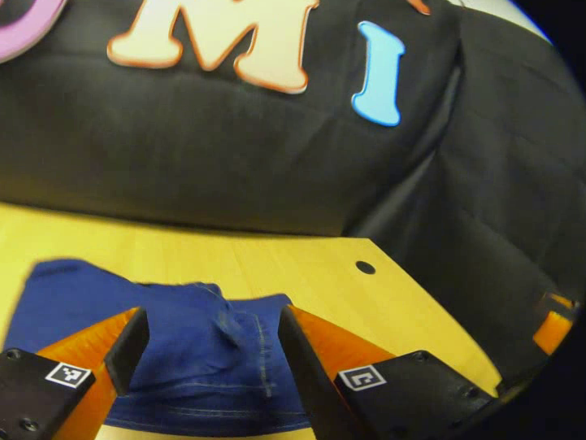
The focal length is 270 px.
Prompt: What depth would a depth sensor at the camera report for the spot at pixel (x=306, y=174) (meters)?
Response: approx. 0.520 meters

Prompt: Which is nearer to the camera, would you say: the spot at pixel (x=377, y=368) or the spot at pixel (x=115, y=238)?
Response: the spot at pixel (x=377, y=368)

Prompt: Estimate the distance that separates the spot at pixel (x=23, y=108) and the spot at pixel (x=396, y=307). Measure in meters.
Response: approx. 0.808 meters

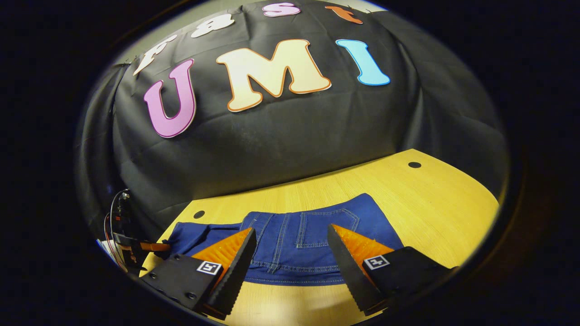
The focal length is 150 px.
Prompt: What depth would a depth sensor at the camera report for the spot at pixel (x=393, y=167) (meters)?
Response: approx. 0.466 meters

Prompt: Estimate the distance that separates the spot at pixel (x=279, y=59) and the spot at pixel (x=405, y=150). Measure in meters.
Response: approx. 0.734 meters

